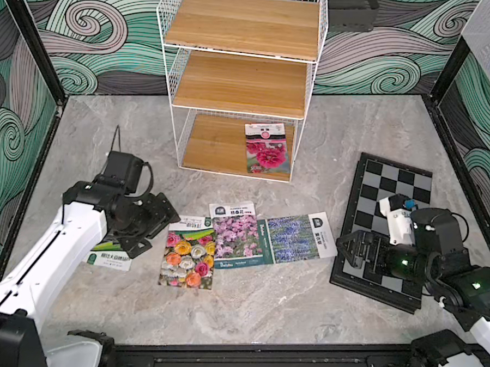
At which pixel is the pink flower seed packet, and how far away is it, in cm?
(241, 239), 93.1 cm
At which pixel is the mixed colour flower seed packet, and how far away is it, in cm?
(187, 262), 89.5 cm
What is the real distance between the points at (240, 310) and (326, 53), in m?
0.741
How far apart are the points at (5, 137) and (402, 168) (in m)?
1.009
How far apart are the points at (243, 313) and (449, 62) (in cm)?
91.6
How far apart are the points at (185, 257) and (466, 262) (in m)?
0.560
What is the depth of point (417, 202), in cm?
95.6
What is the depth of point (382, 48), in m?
1.147
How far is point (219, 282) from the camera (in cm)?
87.3
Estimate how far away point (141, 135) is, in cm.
113.4
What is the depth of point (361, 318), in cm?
82.3
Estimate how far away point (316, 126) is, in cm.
116.4
